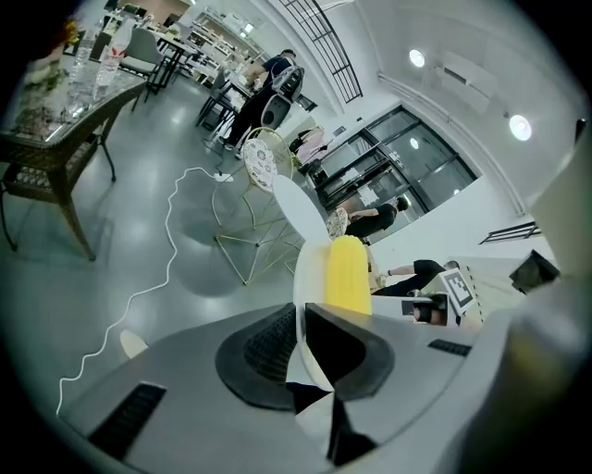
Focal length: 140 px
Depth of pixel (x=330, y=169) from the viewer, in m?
4.34 meters
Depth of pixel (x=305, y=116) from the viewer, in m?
4.22 meters
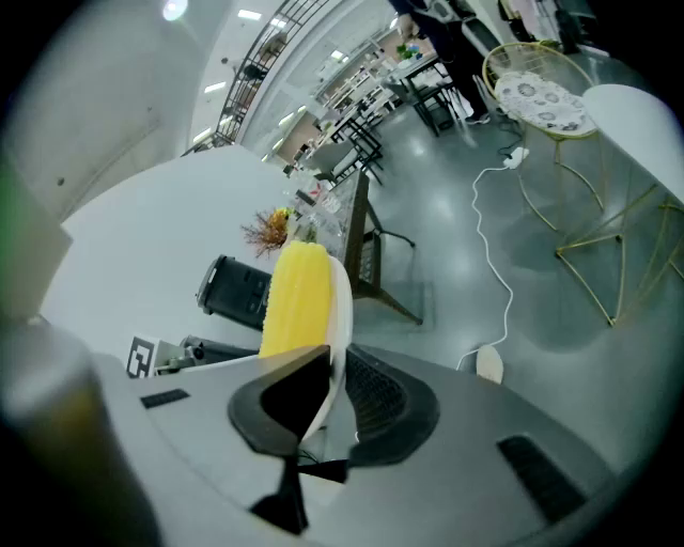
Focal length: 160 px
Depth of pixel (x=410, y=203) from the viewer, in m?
1.26 meters
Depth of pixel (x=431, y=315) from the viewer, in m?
0.80 meters
